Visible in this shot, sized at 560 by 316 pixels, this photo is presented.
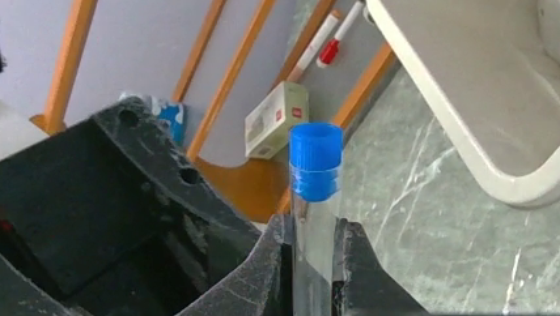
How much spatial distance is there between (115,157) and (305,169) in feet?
0.315

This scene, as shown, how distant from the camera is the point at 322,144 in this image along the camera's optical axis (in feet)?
0.440

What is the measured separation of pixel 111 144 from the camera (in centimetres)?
20.6

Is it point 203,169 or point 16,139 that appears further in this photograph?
point 203,169

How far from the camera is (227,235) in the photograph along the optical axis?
186 millimetres

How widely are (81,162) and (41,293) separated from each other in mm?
51

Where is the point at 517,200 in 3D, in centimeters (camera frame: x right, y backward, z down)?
(9.6, -21.9, 1.7)

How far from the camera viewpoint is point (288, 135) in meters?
0.699

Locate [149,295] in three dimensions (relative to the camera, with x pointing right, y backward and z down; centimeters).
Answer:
(-4.4, -20.1, 4.7)

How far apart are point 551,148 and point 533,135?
0.011 meters

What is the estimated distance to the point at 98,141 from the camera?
20.8 centimetres

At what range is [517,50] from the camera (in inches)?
14.79

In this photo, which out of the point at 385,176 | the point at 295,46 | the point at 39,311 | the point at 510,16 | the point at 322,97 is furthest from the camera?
the point at 295,46

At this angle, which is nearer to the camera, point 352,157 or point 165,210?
point 165,210

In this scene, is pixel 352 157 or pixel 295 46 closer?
pixel 352 157

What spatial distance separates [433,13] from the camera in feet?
1.176

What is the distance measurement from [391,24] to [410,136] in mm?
220

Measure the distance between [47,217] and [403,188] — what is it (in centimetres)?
38.4

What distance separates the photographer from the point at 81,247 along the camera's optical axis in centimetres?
19.1

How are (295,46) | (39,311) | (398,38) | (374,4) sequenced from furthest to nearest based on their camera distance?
1. (295,46)
2. (374,4)
3. (398,38)
4. (39,311)

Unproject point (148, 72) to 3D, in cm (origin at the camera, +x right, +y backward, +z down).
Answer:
(-17.5, -79.4, -11.6)

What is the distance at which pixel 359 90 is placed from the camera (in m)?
0.588

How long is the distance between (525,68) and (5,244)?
30.8cm
